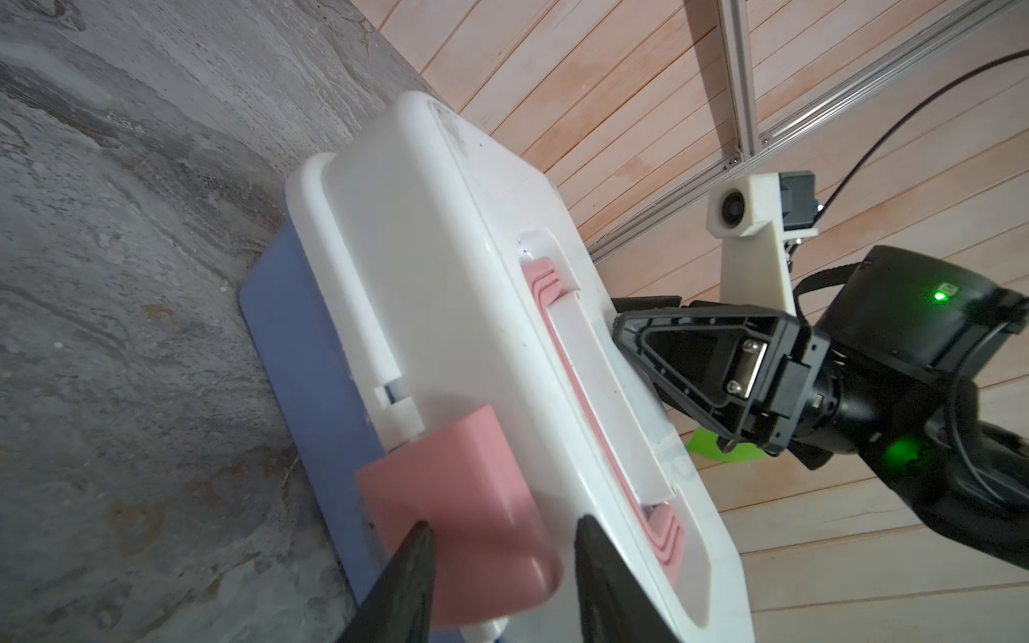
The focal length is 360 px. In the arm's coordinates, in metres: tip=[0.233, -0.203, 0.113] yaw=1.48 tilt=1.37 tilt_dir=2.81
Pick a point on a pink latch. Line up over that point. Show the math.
Pink latch: at (462, 501)
Spot straight below the gripper: (502, 540)
Offset right in the picture ≈ -0.011 m
Offset up in the picture ≈ 0.007 m
Picture right, in the arm's axes = (cos(yaw), sin(yaw)) = (cos(1.48), sin(1.48)) = (0.091, 0.996)
Picture up, in the arm's axes = (-sin(yaw), cos(yaw)) = (-0.996, 0.091)
Move = offset right × picture right + offset up × picture up = -0.011 × (0.091, 0.996) + 0.007 × (-0.996, 0.091) = (-0.008, -0.010) m
Target = tip + move = (0.233, -0.203) + (-0.008, -0.010) = (0.225, -0.213) m
Length of the move = √((-0.008)² + (-0.010)²) = 0.013 m
Lined up before moving (within 0.02 m)? 0.013 < 0.02, so yes
